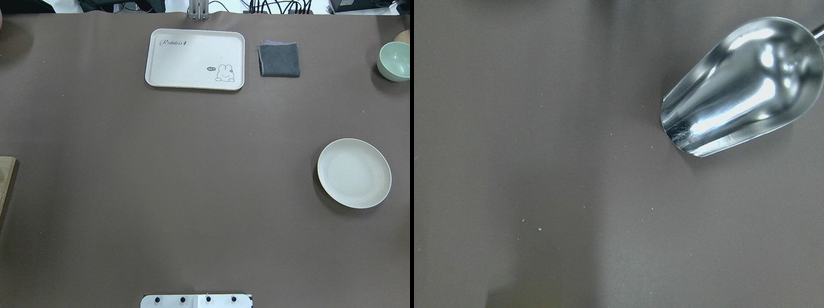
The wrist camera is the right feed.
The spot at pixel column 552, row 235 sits 30.8 centimeters from the camera.
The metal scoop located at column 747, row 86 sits 28.1 centimeters from the camera.
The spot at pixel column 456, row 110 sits 30.8 centimeters from the camera.
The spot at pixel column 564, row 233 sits 30.8 centimeters from the camera.
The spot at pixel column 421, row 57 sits 30.7 centimeters from the camera.
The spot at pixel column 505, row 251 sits 30.8 centimeters from the camera.
